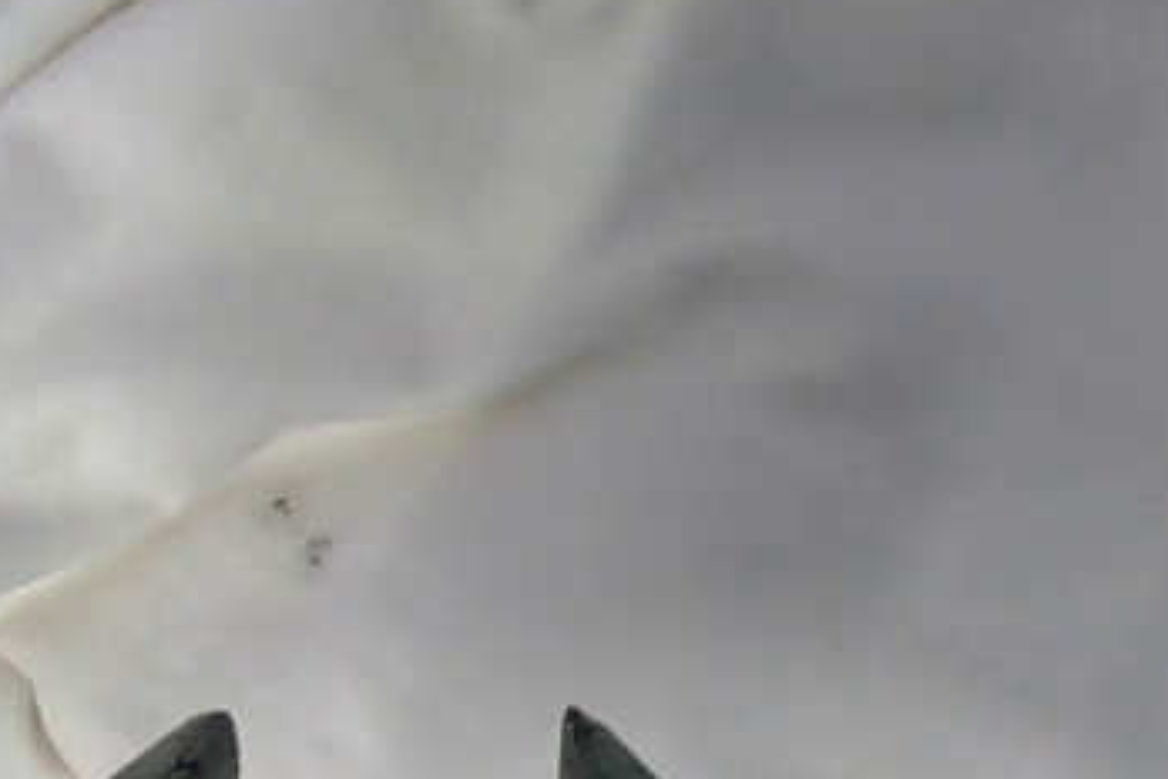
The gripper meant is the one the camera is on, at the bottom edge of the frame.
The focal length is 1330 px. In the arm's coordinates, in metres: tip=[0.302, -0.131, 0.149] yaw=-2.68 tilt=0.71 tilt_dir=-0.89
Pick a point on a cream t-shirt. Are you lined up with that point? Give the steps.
Cream t-shirt: at (683, 297)
Spot straight below the gripper: (458, 669)
Error right in the image ≈ 0.029 m
Error up in the image ≈ 0.052 m
Image right, in the arm's axes = (cos(yaw), sin(yaw)) = (cos(-2.68), sin(-2.68)) = (-0.895, -0.445)
Image up, in the arm's axes = (-sin(yaw), cos(yaw)) = (0.445, -0.895)
Move = error right * image right + error up * image up = 0.029 * (-0.895, -0.445) + 0.052 * (0.445, -0.895) = (-0.003, -0.059) m
Target = tip + move = (0.302, -0.131) + (-0.003, -0.059) = (0.299, -0.190) m
Length of the move = sqrt((-0.003)^2 + (-0.059)^2) = 0.059 m
Lined up (within 0.02 m)? 0.059 >= 0.02, so no
